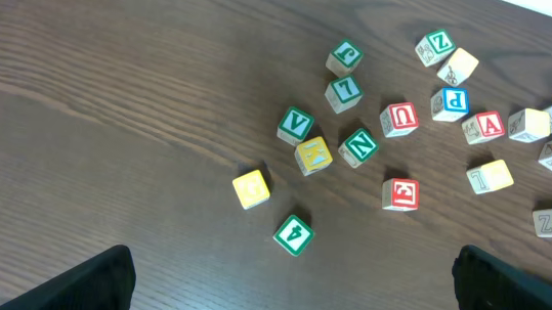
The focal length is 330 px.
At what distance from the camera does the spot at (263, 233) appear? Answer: About 0.360 m
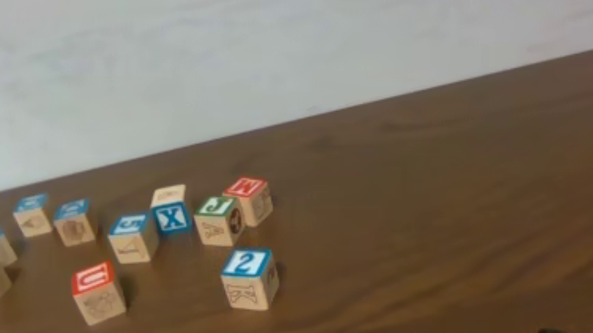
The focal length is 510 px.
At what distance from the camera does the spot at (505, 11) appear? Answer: About 0.620 m
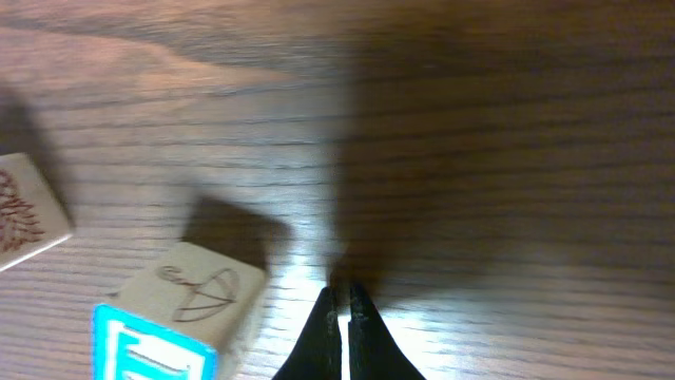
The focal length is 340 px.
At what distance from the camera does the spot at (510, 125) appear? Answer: About 0.075 m
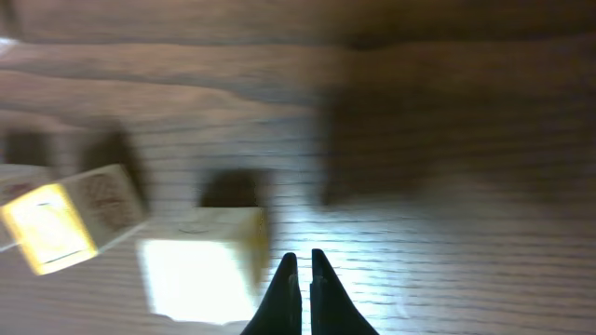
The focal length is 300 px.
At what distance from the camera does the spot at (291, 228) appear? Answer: About 0.120 m
